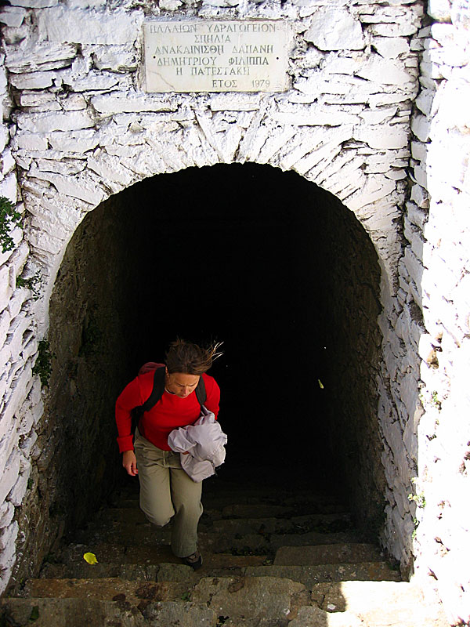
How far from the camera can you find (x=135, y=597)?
3.00 m

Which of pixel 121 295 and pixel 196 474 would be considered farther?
pixel 121 295

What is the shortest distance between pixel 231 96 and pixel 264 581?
2.47m

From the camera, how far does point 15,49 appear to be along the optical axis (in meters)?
2.85

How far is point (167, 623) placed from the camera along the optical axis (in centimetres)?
275

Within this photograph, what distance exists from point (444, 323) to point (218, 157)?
1396 mm

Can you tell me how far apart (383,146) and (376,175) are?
16 cm

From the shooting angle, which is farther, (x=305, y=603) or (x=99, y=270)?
(x=99, y=270)

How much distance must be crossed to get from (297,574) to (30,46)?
3089mm

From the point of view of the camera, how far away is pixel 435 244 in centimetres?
281

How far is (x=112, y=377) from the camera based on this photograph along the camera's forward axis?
5.21 meters

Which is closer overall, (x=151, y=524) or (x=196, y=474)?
(x=196, y=474)

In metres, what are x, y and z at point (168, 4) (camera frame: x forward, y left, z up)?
(2.82, 0.31, 1.46)

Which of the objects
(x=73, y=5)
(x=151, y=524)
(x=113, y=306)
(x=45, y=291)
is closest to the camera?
(x=73, y=5)

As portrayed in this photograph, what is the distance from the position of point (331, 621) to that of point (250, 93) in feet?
8.30

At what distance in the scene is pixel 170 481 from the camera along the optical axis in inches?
139

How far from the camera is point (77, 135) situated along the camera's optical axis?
3.02m

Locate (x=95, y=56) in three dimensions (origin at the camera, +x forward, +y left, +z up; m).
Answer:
(2.88, 0.67, 1.24)

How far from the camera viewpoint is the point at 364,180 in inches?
125

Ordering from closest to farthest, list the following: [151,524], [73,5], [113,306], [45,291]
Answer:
1. [73,5]
2. [45,291]
3. [151,524]
4. [113,306]

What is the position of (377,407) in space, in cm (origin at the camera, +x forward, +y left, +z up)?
(383, -91, -60)

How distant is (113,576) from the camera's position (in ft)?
11.3

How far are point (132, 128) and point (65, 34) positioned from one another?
0.52 metres
